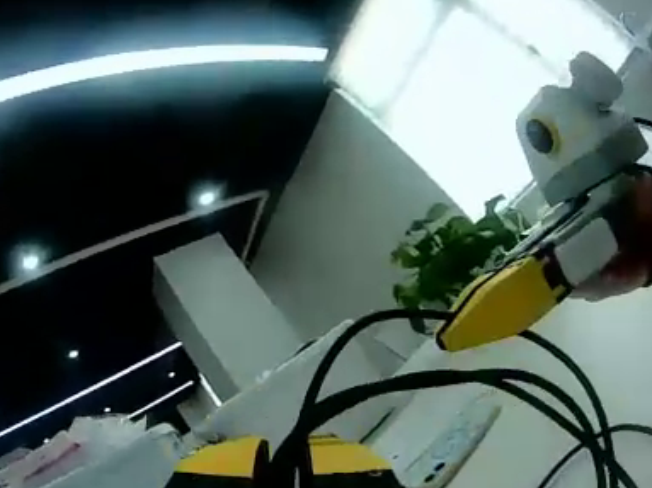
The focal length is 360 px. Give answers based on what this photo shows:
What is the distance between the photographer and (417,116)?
2.60m

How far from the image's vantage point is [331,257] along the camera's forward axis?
148.11 inches

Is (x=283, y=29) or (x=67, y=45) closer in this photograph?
(x=67, y=45)

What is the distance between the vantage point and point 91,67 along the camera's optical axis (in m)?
1.29

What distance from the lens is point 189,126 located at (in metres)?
2.54

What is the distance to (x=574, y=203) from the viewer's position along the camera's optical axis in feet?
0.58

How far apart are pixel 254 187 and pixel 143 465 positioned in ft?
10.99

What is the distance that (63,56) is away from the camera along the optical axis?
1399 millimetres

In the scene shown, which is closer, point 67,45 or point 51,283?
point 67,45

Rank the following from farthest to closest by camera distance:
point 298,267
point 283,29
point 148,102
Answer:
point 298,267 → point 283,29 → point 148,102

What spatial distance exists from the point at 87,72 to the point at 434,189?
8.038 ft

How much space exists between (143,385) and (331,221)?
12.938 feet

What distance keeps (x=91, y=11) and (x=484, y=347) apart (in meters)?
2.25

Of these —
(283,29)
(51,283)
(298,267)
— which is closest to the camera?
(283,29)

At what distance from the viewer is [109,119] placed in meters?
1.99

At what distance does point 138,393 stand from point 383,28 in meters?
5.71

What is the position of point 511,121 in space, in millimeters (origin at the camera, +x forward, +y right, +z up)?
(2124, 1283, 838)

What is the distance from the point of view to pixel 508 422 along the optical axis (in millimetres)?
325

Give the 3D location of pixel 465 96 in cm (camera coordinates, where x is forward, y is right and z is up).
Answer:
(228.0, 101.5, 105.4)

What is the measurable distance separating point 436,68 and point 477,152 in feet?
2.22

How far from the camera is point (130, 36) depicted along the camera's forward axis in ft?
5.31

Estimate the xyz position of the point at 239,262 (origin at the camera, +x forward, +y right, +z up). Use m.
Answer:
(3.385, -0.832, -0.178)

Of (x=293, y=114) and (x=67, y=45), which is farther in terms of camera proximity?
(x=293, y=114)
